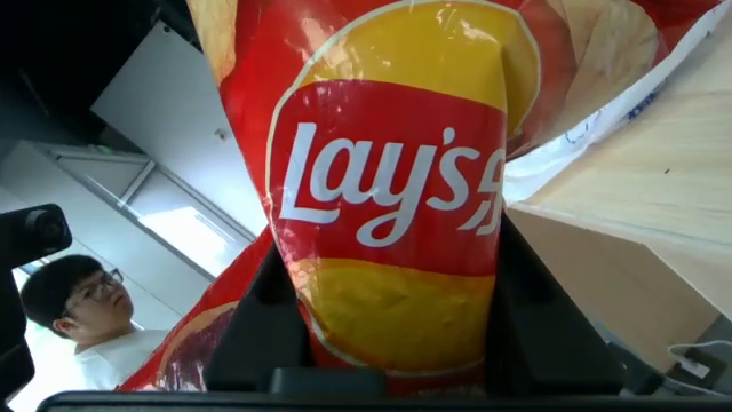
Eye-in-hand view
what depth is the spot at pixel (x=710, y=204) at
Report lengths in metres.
Around 0.245 m

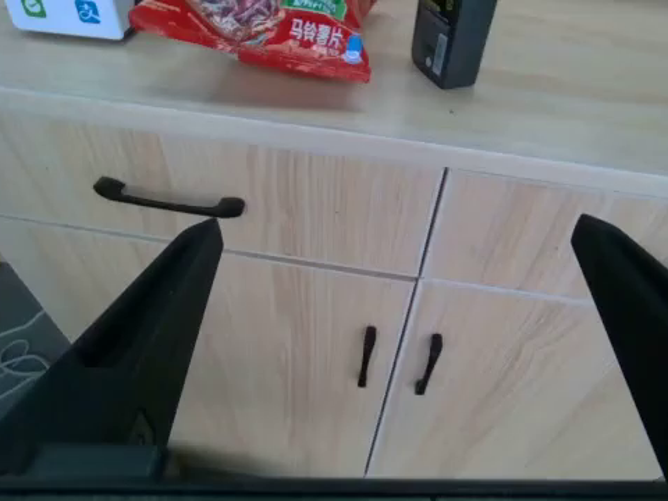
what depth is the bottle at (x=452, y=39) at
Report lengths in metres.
Around 0.347 m

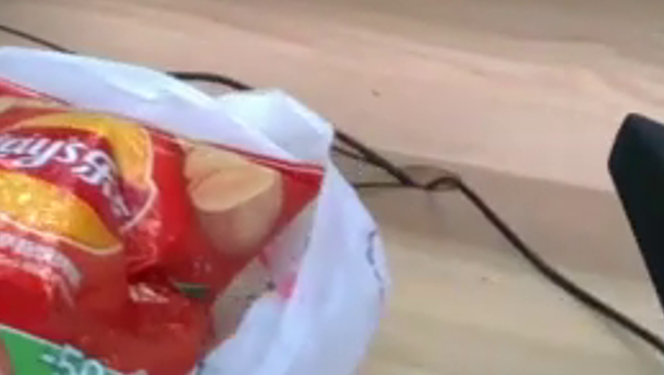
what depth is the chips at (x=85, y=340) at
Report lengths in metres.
Around 0.254 m

